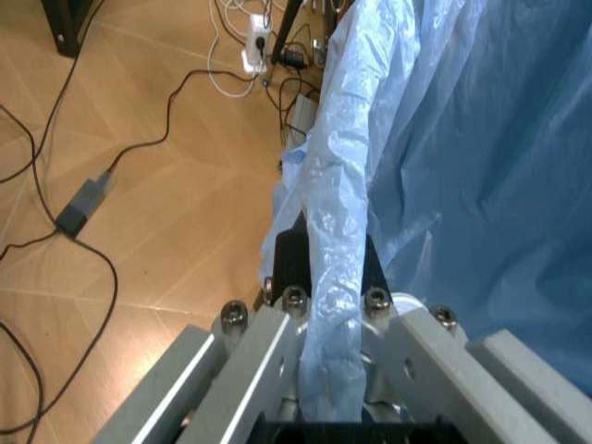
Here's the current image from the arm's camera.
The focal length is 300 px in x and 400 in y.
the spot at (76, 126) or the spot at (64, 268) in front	spot at (64, 268)
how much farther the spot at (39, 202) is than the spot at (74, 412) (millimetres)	134
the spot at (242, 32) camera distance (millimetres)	1341
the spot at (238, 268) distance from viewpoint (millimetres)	953
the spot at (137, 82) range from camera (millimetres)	1079
